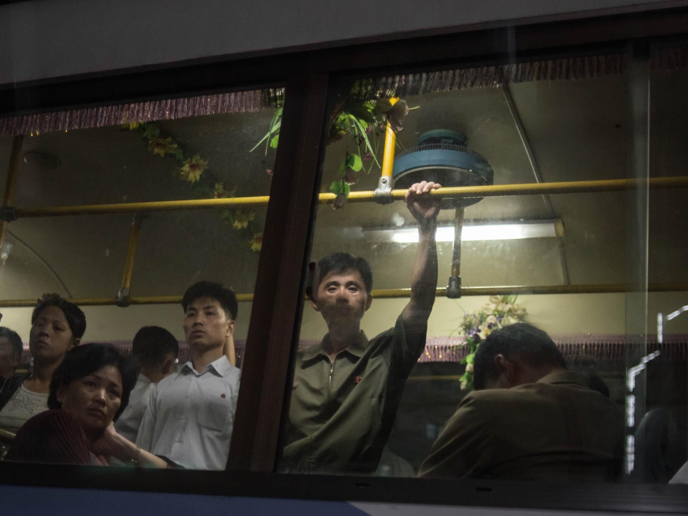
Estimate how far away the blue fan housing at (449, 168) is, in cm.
210.9
